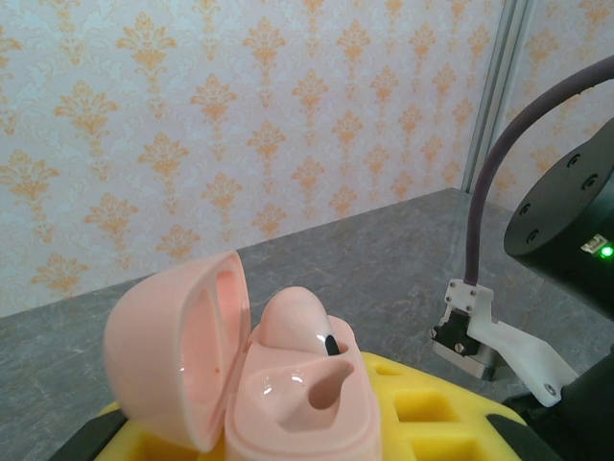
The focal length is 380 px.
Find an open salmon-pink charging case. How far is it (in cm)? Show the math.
Location: (297, 408)
Endpoints: (105, 356), (361, 356)
Apparent size = 361 - 105 = 256 px
Physical size ~ 4.2 cm
Distance from the camera = focal length * physical size / apparent size = 380 * 4.2 / 256 = 6.2 cm
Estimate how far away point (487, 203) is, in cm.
74.5
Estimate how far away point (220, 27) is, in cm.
43.7
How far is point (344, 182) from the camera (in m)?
0.64
